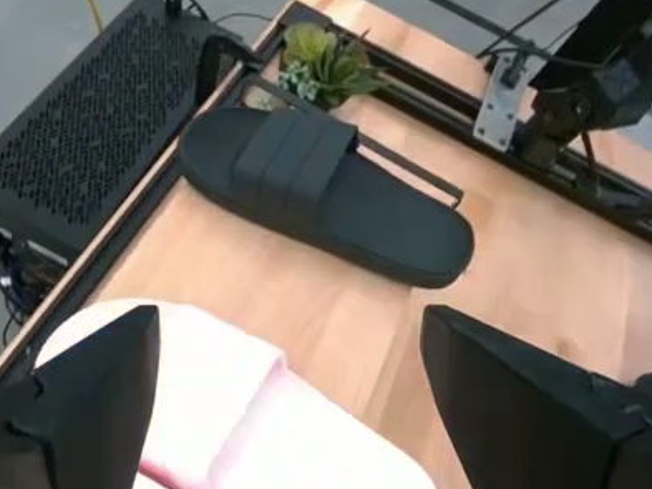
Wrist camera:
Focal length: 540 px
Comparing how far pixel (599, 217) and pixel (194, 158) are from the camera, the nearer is pixel (194, 158).
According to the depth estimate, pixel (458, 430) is 0.097 m from the camera.
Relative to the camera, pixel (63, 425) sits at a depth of 0.059 m.
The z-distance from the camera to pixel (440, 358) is 0.103 m.
